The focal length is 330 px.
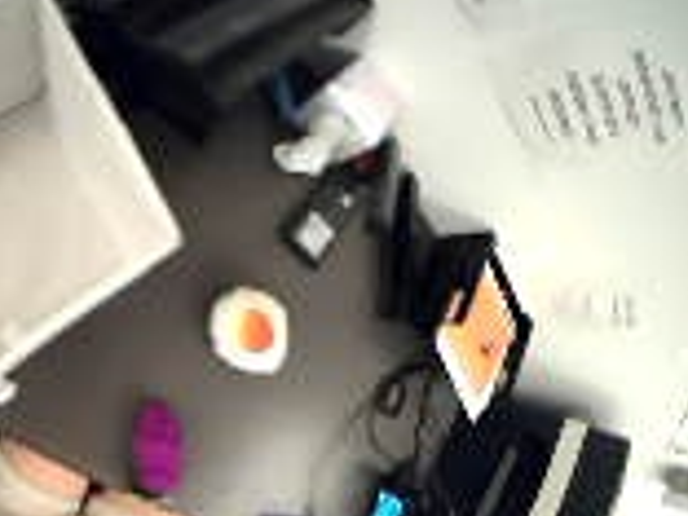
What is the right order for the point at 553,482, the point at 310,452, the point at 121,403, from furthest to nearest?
the point at 553,482 > the point at 310,452 > the point at 121,403

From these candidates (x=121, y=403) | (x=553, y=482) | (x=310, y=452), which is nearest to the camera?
(x=121, y=403)

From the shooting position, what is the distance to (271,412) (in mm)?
490

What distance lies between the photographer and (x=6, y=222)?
260mm

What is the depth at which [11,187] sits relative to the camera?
0.27m

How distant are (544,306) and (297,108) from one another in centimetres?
73.5

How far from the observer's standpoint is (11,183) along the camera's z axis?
0.27 metres

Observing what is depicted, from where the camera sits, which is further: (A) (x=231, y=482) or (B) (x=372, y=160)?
(B) (x=372, y=160)

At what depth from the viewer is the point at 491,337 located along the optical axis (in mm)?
783

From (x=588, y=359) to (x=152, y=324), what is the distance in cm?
108.7

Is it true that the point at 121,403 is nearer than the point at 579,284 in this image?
Yes

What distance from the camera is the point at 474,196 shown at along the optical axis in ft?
2.23

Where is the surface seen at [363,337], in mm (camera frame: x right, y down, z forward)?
(41, 151, 634)

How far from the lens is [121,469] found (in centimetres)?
31.8

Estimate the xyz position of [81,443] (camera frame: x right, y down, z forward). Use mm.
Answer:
(-329, 224, 292)

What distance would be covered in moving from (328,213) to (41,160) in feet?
1.43

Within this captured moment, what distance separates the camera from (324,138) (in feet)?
1.75

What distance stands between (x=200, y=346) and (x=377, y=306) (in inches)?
14.12

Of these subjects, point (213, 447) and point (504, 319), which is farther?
point (504, 319)

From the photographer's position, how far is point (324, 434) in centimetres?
55.5

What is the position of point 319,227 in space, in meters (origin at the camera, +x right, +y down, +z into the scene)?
(-0.039, -0.052, 0.561)

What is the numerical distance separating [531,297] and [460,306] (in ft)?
0.99

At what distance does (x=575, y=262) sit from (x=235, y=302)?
68.2 centimetres
